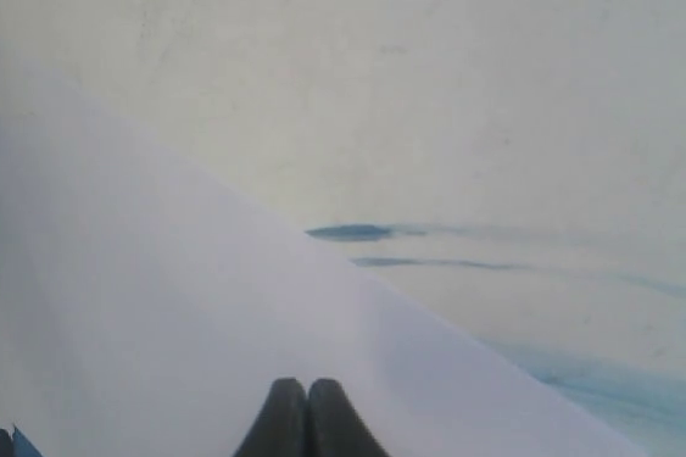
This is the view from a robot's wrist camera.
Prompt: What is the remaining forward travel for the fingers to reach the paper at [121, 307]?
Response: 46 millimetres

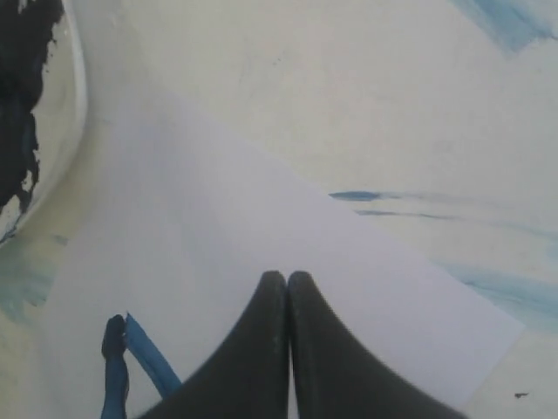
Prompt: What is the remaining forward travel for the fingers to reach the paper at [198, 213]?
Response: 77 millimetres

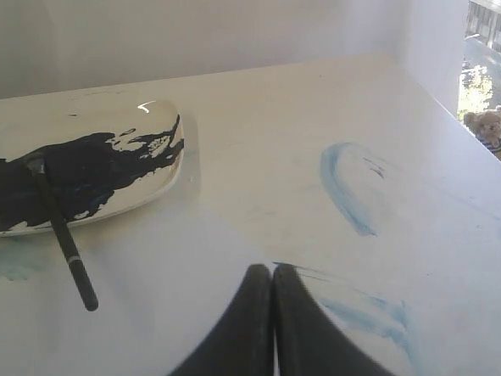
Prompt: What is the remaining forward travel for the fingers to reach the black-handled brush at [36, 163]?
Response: 350 millimetres

